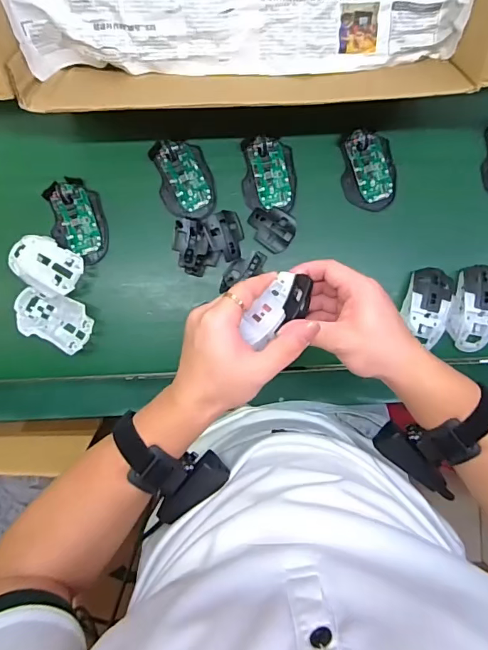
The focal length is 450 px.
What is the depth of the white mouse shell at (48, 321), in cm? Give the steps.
Opposite edges: (14, 303), (91, 336)
Actual size ≈ 11.3 cm
Size in pixels = √((91 − 14)² + (336 − 303)²) = 84 px
Distance from the camera = focal length × actual size / size in pixels = 450 × 11.3 / 84 = 60.5 cm
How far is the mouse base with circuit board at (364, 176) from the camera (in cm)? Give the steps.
Opposite edges: (367, 131), (367, 211)
Actual size ≈ 11.1 cm
Size in pixels = 211 − 131 = 80 px
Distance from the camera = focal length × actual size / size in pixels = 450 × 11.1 / 80 = 62.4 cm
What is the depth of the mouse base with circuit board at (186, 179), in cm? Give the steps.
Opposite edges: (172, 141), (196, 219)
Actual size ≈ 11.2 cm
Size in pixels = √((196 − 172)² + (219 − 141)²) = 82 px
Distance from the camera = focal length × actual size / size in pixels = 450 × 11.2 / 82 = 61.5 cm
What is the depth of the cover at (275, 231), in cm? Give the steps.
Opposite edges: (248, 224), (296, 224)
Actual size ≈ 6.5 cm
Size in pixels = 296 − 248 = 48 px
Distance from the camera = focal length × actual size / size in pixels = 450 × 6.5 / 48 = 60.9 cm
